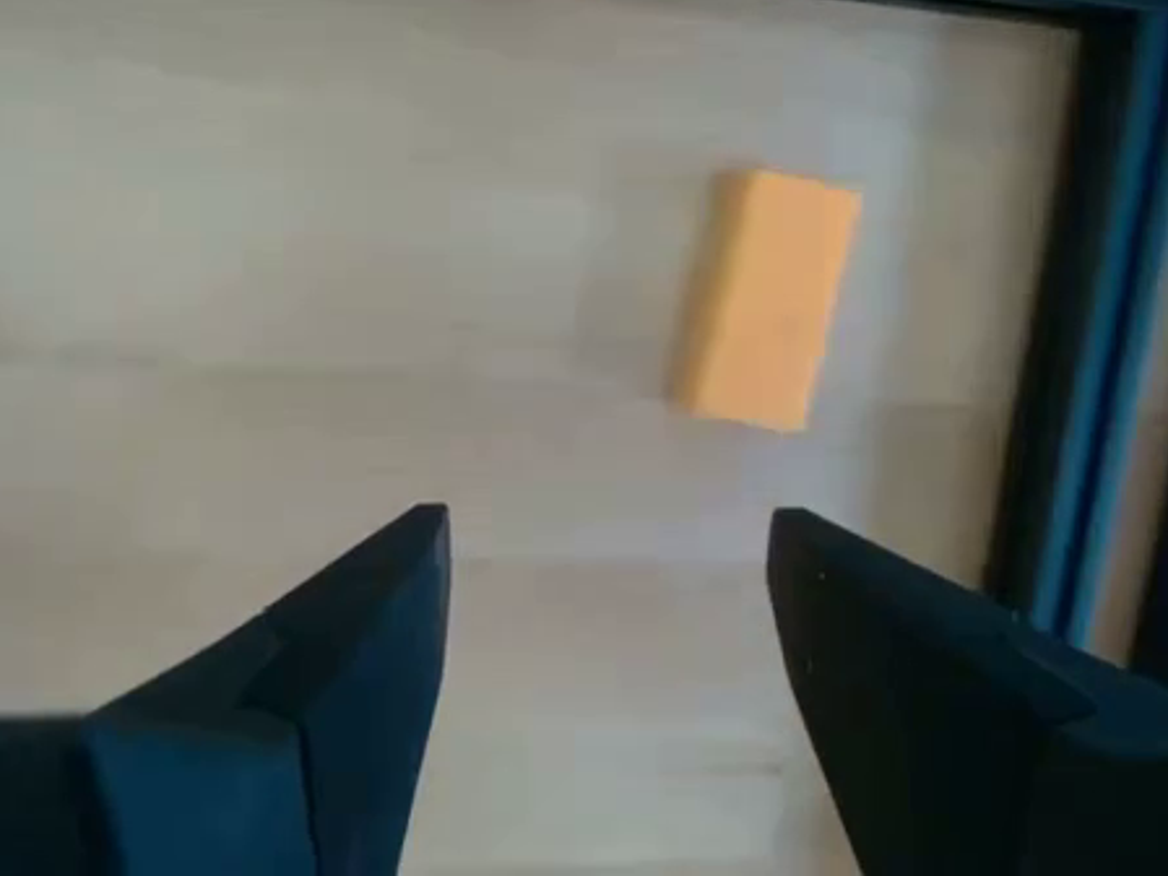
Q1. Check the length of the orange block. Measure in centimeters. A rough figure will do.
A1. 6 cm

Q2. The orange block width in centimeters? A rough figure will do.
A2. 3 cm

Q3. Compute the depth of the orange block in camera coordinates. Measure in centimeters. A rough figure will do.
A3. 20 cm

